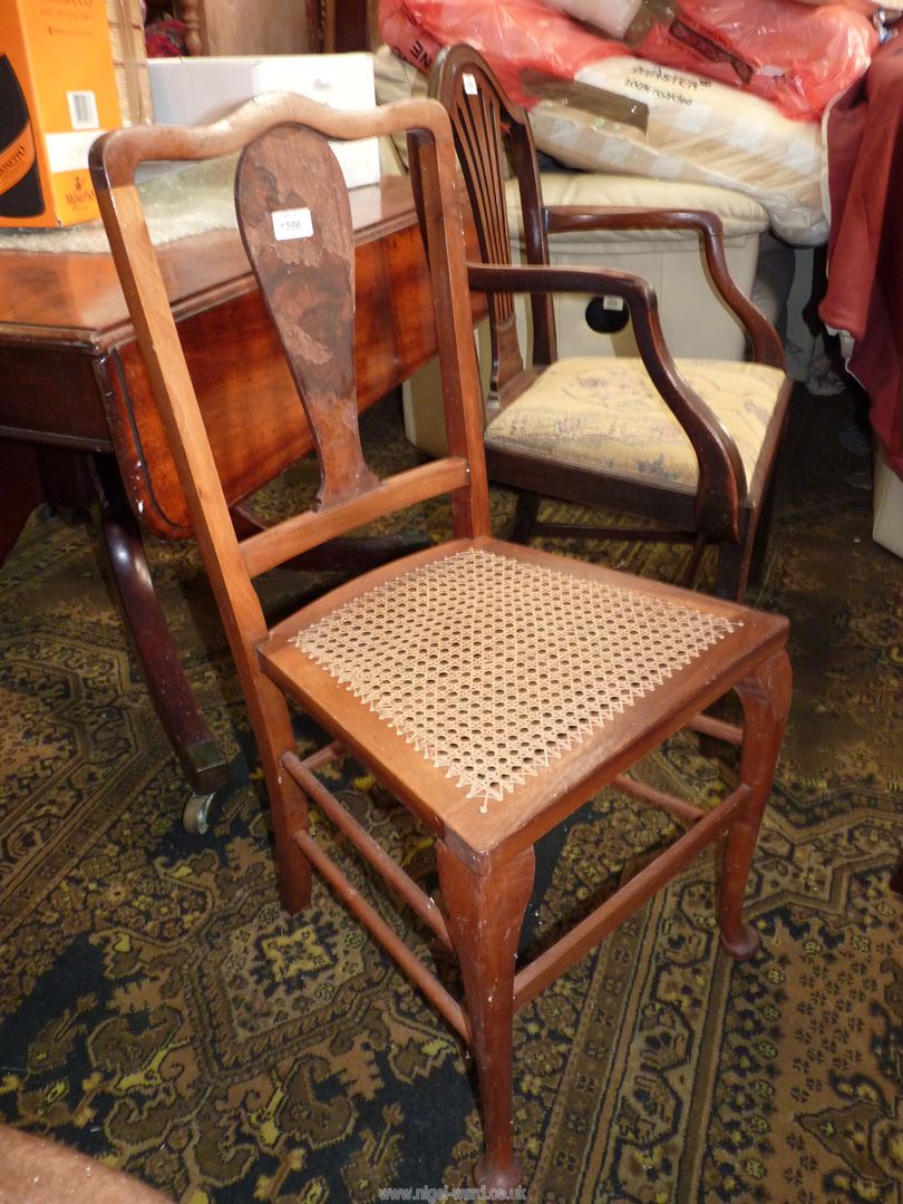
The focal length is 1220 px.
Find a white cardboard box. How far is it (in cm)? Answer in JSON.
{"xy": [261, 76], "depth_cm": 165.9}
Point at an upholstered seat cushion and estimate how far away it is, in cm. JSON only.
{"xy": [633, 417], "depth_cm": 164.7}
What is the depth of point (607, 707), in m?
1.152
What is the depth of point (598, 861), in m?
1.544
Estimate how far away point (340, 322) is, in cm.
128.4
